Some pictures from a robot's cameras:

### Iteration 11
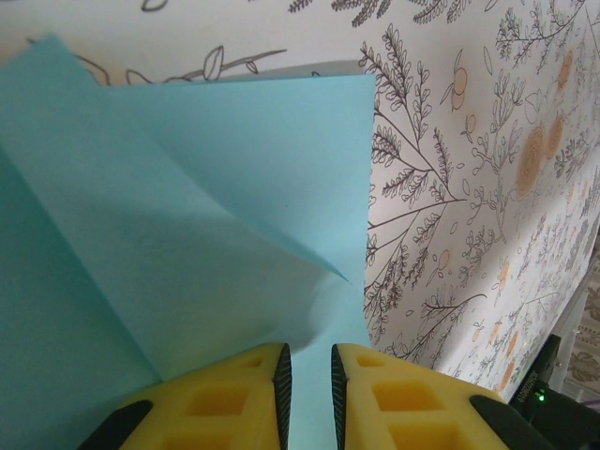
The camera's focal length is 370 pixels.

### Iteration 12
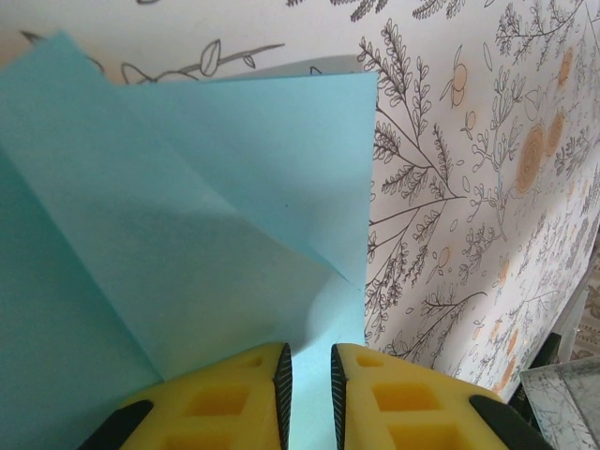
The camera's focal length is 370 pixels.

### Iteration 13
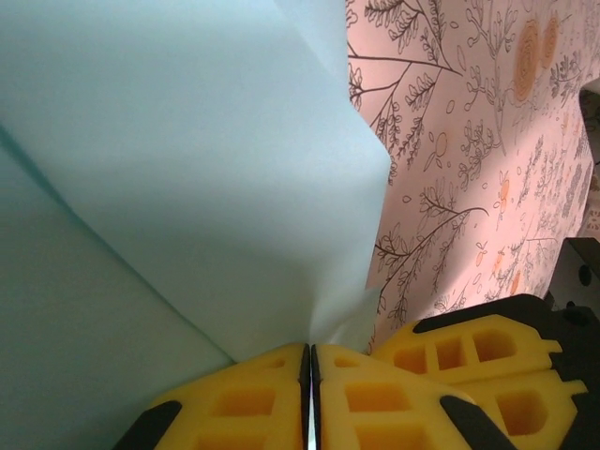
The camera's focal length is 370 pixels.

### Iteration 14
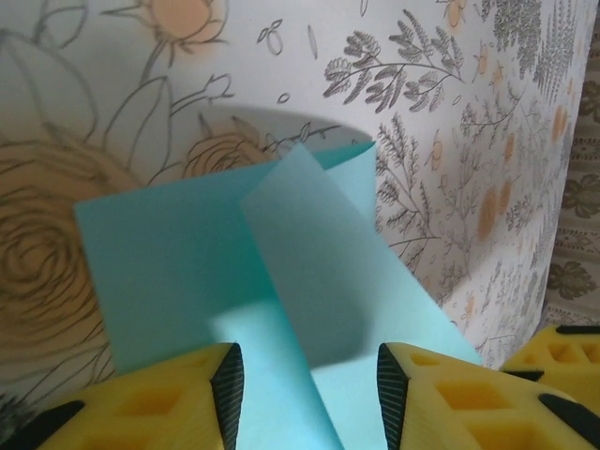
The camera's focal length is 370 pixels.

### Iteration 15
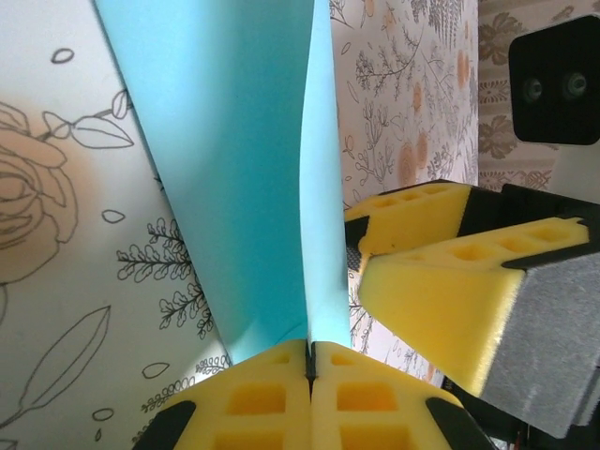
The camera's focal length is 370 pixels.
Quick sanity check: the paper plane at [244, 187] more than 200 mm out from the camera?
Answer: no
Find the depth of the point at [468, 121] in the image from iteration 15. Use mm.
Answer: Maybe 440 mm.
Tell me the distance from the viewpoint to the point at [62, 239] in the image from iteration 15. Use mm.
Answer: 66 mm from the camera.
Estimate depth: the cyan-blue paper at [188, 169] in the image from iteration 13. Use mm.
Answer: I'd say 62 mm.
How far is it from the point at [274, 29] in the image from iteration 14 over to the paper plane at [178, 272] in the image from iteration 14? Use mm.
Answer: Around 64 mm.
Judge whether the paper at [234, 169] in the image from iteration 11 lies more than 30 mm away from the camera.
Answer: yes
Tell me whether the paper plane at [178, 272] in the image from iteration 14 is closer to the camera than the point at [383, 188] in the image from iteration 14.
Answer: yes
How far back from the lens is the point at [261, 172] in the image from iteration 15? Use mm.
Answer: The point at [261, 172] in the image from iteration 15 sits about 92 mm away.
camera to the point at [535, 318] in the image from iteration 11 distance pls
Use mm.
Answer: Its depth is about 333 mm.
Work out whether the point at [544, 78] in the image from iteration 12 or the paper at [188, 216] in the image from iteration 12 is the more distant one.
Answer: Farther: the point at [544, 78] in the image from iteration 12
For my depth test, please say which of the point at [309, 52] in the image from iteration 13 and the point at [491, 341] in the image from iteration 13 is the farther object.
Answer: The more distant is the point at [491, 341] in the image from iteration 13.
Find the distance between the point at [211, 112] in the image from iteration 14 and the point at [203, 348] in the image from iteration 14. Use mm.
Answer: 54 mm or so.
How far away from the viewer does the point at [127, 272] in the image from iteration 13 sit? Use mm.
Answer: About 59 mm.
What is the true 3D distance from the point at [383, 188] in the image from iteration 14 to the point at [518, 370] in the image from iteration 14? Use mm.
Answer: It's about 93 mm.
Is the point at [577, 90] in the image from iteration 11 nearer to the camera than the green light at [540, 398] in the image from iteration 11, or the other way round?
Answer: The point at [577, 90] in the image from iteration 11 is the nearer one.
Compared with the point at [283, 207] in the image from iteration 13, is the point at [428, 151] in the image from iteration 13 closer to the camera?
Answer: no
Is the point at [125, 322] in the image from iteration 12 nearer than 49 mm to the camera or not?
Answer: no
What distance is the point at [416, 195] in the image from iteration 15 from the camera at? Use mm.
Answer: Maybe 156 mm.
